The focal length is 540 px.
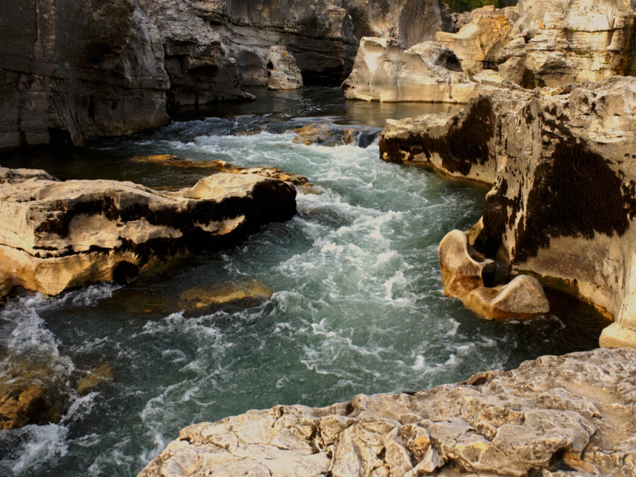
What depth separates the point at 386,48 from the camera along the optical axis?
24.1m

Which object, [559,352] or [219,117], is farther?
[219,117]

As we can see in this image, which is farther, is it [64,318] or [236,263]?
[236,263]

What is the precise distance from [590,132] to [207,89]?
19.8 m

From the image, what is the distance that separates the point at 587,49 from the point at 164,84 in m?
16.1

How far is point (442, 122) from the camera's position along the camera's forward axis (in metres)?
12.4

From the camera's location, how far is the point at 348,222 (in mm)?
9309

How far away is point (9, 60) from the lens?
12.4m

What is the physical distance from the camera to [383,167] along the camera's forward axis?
1291 cm

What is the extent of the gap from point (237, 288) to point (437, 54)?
20.9 meters

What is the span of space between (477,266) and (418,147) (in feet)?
22.7

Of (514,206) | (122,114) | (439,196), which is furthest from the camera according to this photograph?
(122,114)

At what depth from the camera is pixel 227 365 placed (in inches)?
212

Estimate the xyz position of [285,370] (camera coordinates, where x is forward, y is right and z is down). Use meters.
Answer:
(5.33, -0.32, 1.29)

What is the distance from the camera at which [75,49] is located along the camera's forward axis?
1390 centimetres

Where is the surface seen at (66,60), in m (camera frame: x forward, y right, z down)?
(13.85, -6.47, -4.57)

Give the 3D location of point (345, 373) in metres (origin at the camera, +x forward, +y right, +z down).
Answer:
(5.28, 0.27, 1.31)

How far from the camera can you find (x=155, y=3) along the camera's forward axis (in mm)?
21859

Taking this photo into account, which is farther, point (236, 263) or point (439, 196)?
point (439, 196)

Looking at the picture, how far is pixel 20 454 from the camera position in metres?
4.20

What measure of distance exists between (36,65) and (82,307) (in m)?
9.29

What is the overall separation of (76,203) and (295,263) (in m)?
2.95

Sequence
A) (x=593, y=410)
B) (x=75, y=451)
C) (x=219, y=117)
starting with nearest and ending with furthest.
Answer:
(x=593, y=410) < (x=75, y=451) < (x=219, y=117)
